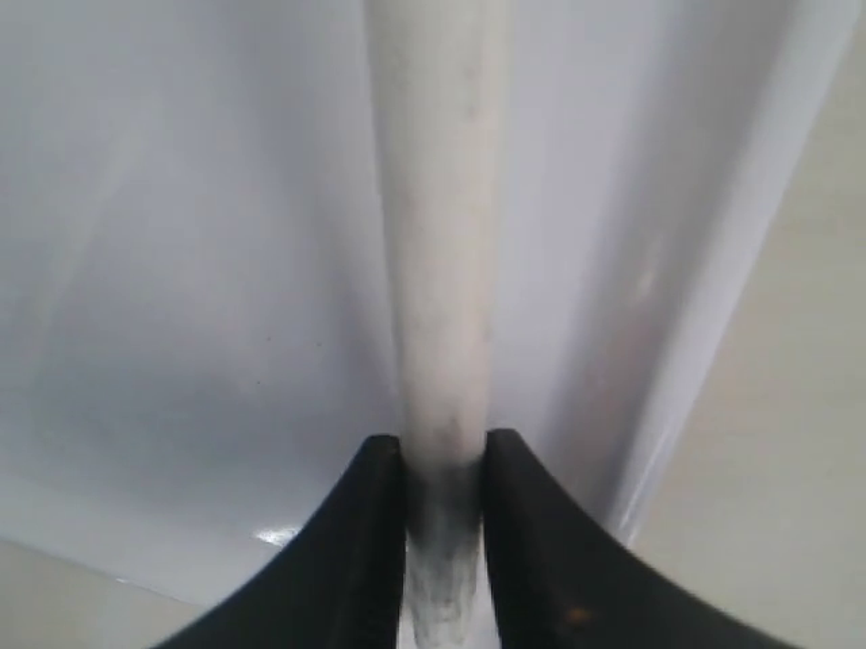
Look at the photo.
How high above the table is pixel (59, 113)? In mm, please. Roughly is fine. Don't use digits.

Zero millimetres

